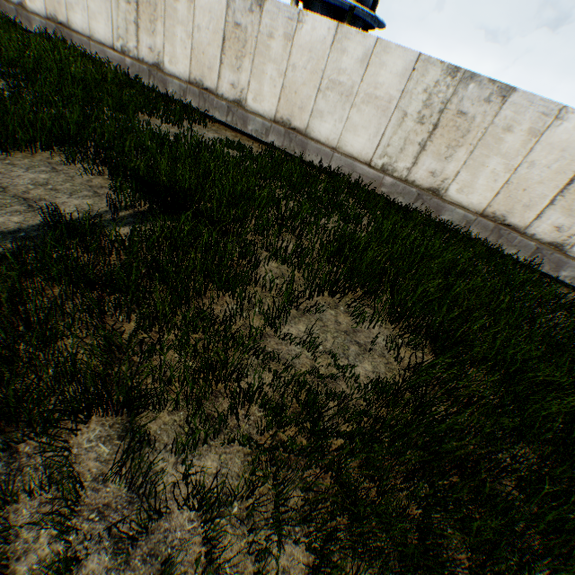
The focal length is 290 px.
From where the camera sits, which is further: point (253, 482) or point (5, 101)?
point (5, 101)

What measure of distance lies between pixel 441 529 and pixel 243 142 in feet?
35.5

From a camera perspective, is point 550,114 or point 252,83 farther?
point 252,83

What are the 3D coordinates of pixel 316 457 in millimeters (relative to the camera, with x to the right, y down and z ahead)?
(266, 1552, 2621)

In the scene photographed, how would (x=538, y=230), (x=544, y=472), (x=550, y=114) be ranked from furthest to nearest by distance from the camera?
(x=538, y=230)
(x=550, y=114)
(x=544, y=472)

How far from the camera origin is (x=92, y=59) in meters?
10.5

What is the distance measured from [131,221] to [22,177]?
6.23ft

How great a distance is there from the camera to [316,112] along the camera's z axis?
9250mm

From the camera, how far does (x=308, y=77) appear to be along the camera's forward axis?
8.89m

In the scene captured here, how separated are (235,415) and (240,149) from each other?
8.43m

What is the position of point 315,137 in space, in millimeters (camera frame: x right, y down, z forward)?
(944, -5022, 9594)

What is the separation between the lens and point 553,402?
3.78 metres

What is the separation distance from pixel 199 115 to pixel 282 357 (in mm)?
10239

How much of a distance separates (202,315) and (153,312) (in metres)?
0.54

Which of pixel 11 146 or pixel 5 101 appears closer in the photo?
pixel 11 146

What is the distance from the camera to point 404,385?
136 inches

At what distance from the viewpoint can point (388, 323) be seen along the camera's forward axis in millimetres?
4629

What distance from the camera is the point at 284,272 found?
15.9 feet

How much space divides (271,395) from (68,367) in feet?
6.21

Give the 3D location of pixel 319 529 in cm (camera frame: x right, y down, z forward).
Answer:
(23, 174, 207)

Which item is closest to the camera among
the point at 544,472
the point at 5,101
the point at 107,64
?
the point at 544,472

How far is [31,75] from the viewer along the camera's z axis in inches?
288

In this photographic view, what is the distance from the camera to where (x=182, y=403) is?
107 inches
